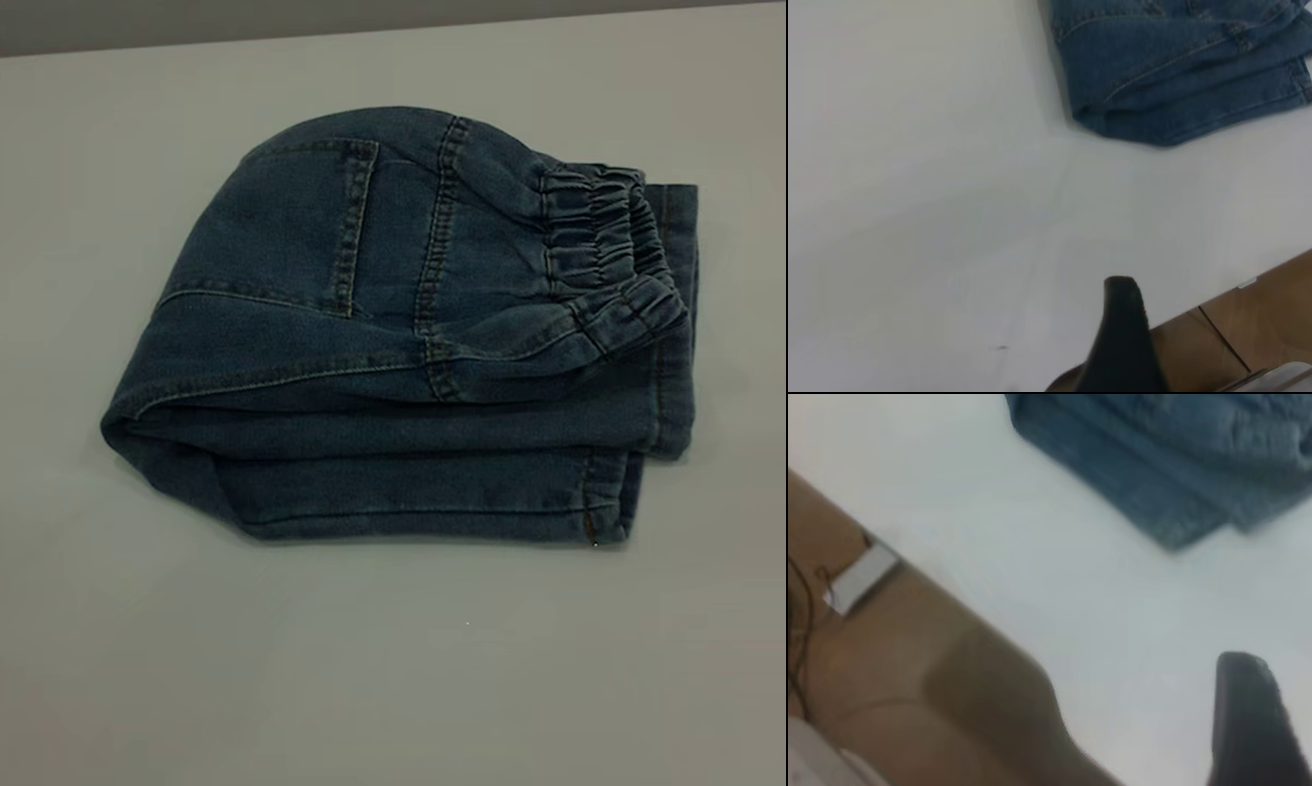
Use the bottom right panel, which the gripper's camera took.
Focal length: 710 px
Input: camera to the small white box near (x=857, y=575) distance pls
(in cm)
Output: 50.6 centimetres
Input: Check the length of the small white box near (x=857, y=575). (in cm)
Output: 5.4 centimetres
